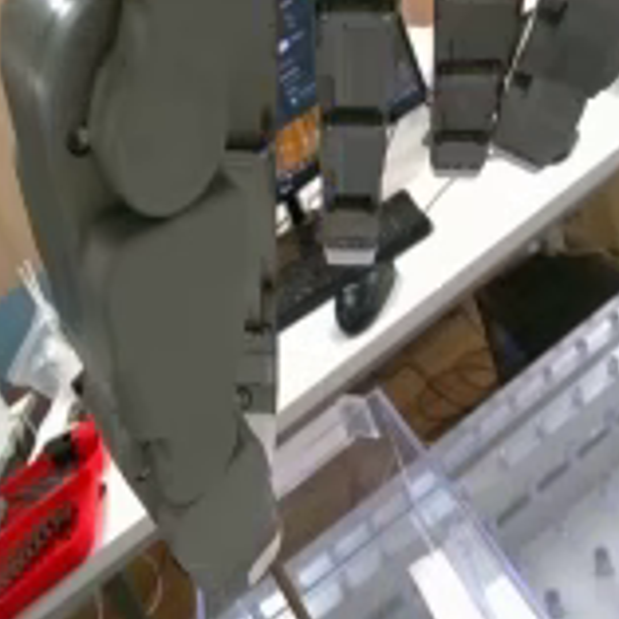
Depth check: is the point at (510, 597) in front of the point at (17, 561) from the camera's point of view? Return a boolean. true
Depth check: is the point at (597, 147) in front of the point at (29, 597) from the camera's point of view? Return a boolean. false
Depth check: is the point at (613, 613) in front of the point at (577, 360) from the camera's point of view? Return a boolean. true
Tell me the distance between the point at (613, 613) and the point at (17, 561). A rough figure will do. Answer in a sentence. That's roughly 0.62 m.
Determine whether the point at (400, 305) is positioned at a distance of less than 1.3 m from the camera. Return a boolean. true
Estimate the distance that separates the point at (510, 597) and the point at (597, 147). A rough figure will do. Tell me briefly. 0.63 m
